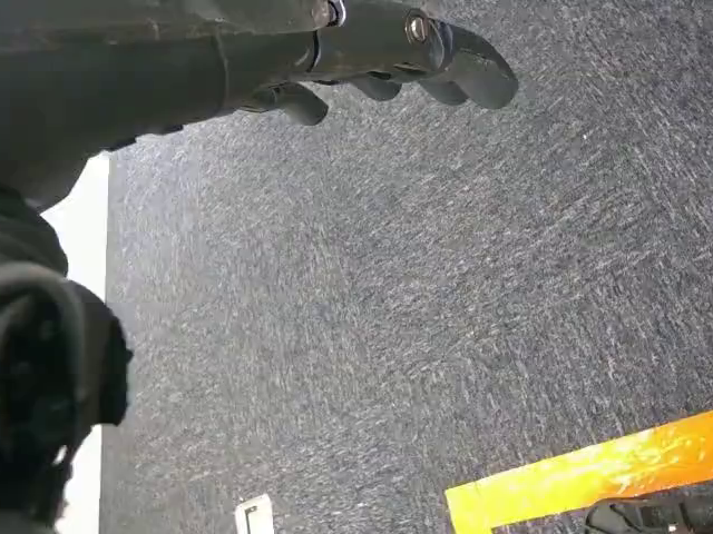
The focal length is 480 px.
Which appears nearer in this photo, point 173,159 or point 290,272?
point 290,272

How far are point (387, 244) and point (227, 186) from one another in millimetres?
556

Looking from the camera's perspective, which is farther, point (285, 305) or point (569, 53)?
point (285, 305)

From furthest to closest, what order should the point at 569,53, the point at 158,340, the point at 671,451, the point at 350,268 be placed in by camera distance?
the point at 158,340 → the point at 350,268 → the point at 569,53 → the point at 671,451

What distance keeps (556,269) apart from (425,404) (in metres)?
0.26

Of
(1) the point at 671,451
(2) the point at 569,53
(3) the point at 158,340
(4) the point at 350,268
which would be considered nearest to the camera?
(1) the point at 671,451

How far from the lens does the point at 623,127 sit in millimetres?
553

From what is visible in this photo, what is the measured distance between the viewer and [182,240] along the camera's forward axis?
4.135 feet

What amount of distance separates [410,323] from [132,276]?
3.295 ft

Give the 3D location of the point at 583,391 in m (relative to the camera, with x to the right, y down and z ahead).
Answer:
(0.257, 0.141, 0.517)

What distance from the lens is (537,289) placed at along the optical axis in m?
0.58

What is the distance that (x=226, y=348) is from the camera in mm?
1016

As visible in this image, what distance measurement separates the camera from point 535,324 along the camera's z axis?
575 millimetres

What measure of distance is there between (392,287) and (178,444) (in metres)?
0.64

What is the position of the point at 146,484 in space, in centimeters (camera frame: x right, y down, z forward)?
(-46.7, 48.8, 110.5)

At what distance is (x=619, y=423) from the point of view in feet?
1.58

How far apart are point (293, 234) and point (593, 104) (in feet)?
1.91

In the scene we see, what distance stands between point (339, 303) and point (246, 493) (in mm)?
393

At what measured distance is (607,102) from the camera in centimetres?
57.3

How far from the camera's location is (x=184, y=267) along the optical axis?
1215 millimetres

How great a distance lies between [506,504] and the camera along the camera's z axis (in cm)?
54.8

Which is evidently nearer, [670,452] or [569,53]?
[670,452]

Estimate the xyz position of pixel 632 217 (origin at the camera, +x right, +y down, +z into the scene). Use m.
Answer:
(0.320, -0.058, 0.524)
